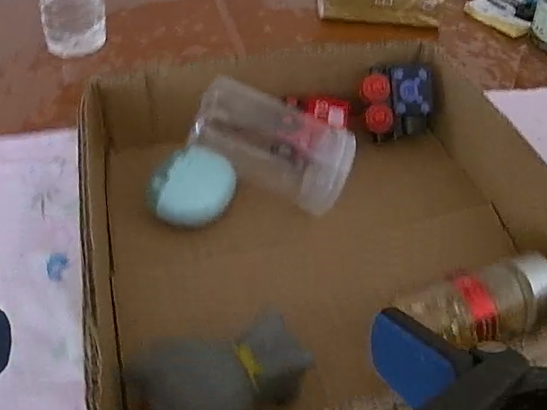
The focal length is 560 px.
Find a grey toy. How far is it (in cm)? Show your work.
Location: (220, 378)
Edges: (141, 399), (311, 360)
Apparent span = √((311 − 141)² + (399 − 360)²) = 174 px
Real span ≈ 7.2 cm
Distance = focal length × real span ÷ apparent span = 560 × 7.2 ÷ 174 = 23.2 cm
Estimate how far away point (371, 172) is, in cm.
36.0
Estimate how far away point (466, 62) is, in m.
0.486
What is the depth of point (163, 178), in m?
0.329
